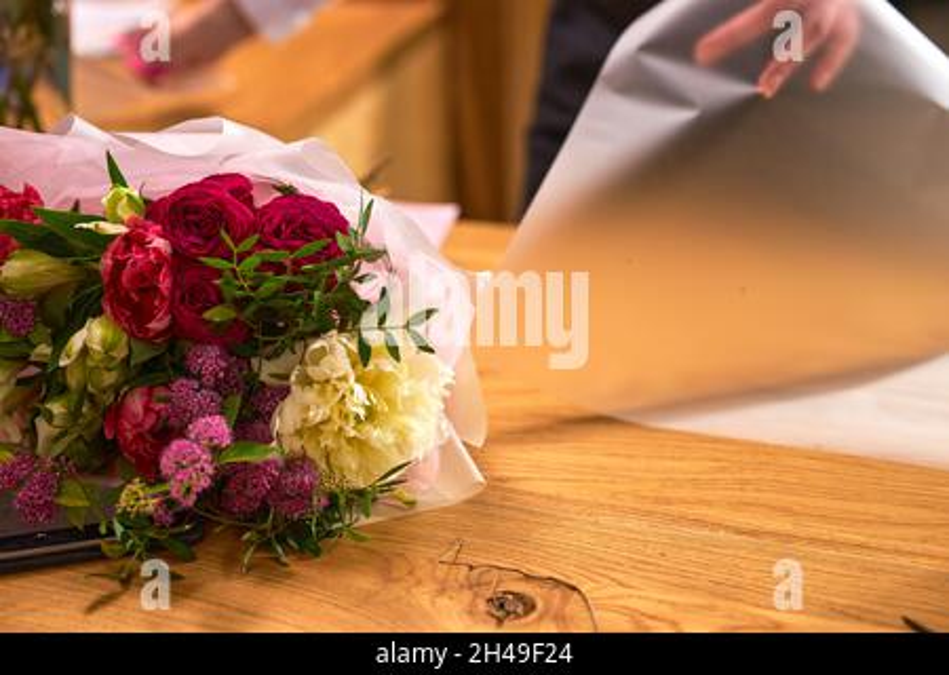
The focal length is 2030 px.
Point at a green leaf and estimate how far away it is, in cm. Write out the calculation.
Location: (72, 233)
Endpoints: (34, 209), (106, 247)
Apparent span = √((106 - 34)² + (247 - 209)²) = 81 px
Actual span ≈ 3.9 cm
Distance = focal length · actual span / apparent span = 2030 · 3.9 / 81 = 97.7 cm
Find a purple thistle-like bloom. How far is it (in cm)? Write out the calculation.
Location: (186, 471)
Endpoints: (182, 439), (190, 507)
Apparent span = √((190 - 182)² + (507 - 439)²) = 68 px
Actual span ≈ 3.2 cm
Distance = focal length · actual span / apparent span = 2030 · 3.2 / 68 = 95.5 cm
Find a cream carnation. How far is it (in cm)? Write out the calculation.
Location: (363, 410)
Endpoints: (275, 420), (446, 397)
Apparent span = √((446 - 275)² + (420 - 397)²) = 173 px
Actual span ≈ 8.4 cm
Distance = focal length · actual span / apparent span = 2030 · 8.4 / 173 = 98.6 cm
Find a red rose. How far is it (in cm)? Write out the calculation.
Location: (140, 281)
Endpoints: (136, 218), (142, 338)
Apparent span = √((142 - 136)² + (338 - 218)²) = 120 px
Actual span ≈ 5.7 cm
Distance = focal length · actual span / apparent span = 2030 · 5.7 / 120 = 96.4 cm
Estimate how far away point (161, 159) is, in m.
1.045
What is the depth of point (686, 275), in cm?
119.7
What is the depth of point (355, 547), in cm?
101.8
